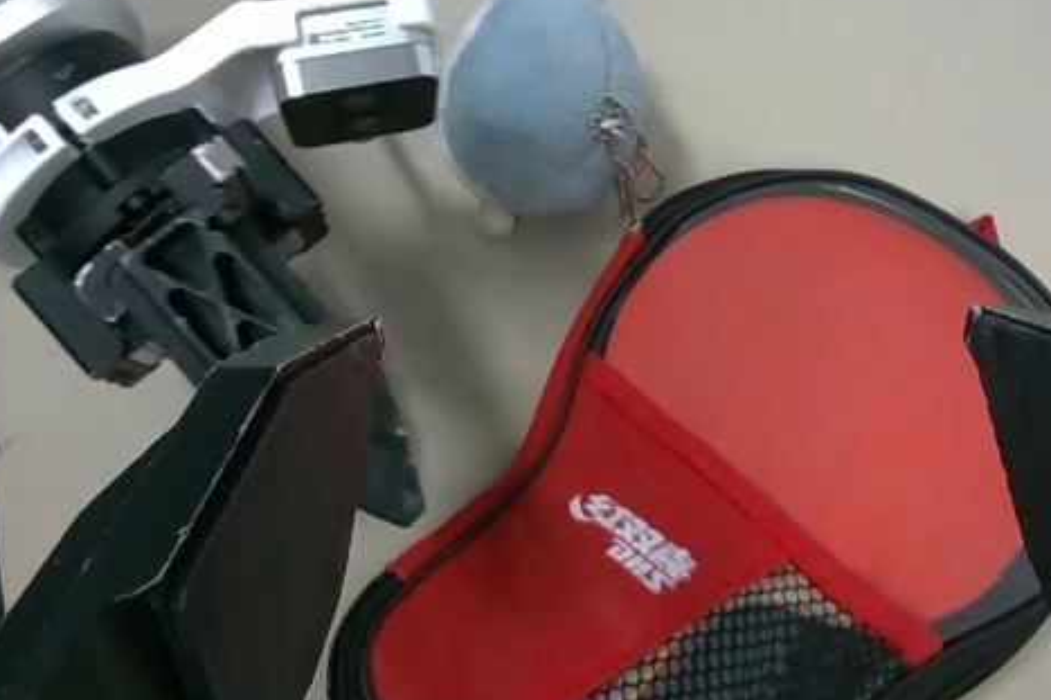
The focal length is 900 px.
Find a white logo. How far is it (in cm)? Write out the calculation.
Location: (640, 550)
Opposite edges: (570, 501), (682, 580)
Size in the image = sqrt((682 - 570)^2 + (580 - 501)^2) = 137 px
Real size ≈ 3.6 cm
Distance from the camera = focal length * real size / size in the image = 900 * 3.6 / 137 = 23.6 cm
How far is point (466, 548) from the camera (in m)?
0.23
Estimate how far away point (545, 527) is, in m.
0.24
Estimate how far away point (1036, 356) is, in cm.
8.7
